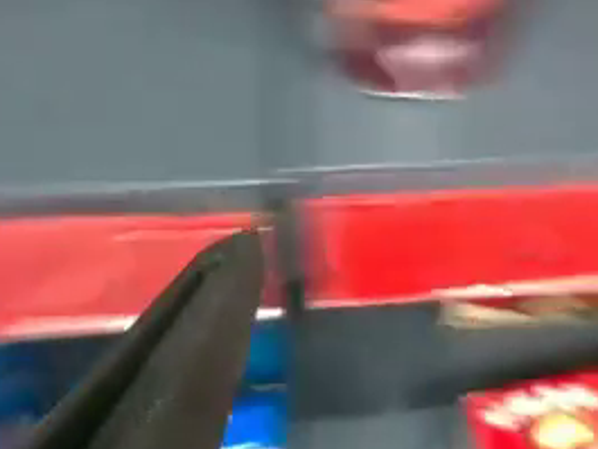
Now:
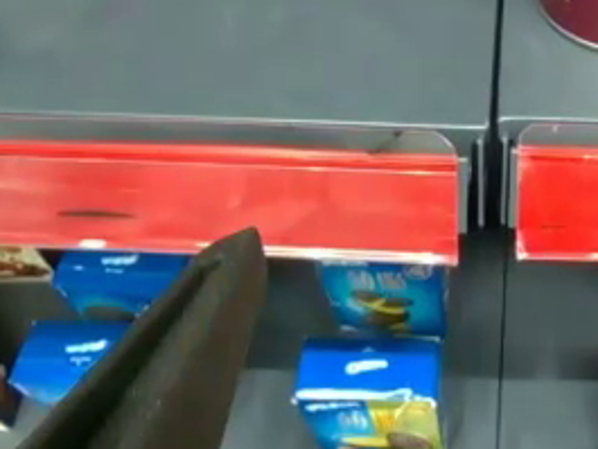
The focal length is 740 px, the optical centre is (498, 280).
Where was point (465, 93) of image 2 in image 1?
[271, 146]
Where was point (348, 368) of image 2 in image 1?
hidden
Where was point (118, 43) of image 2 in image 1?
out of view
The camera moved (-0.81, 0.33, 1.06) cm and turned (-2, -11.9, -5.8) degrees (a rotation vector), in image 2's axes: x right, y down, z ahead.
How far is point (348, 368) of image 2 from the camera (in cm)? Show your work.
Same point in image 1: hidden, so can't triangulate
Estimated depth ≈ 44.7 cm
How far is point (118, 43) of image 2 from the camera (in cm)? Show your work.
Same point in image 1: out of view, so can't triangulate
Estimated depth ≈ 28.3 cm
